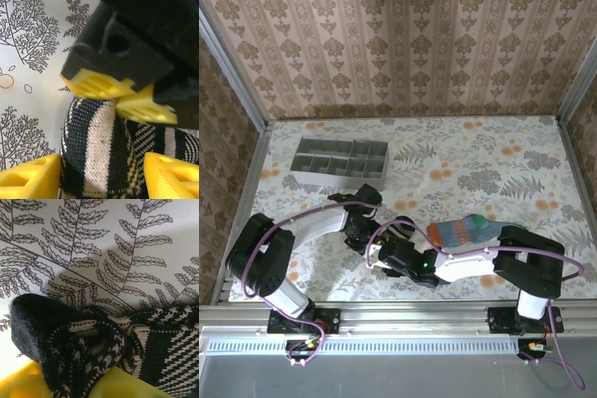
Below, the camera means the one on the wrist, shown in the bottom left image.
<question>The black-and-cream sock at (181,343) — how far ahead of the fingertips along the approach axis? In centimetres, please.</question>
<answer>1.0 centimetres.</answer>
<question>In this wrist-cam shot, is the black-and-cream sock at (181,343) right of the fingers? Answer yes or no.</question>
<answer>Yes.</answer>
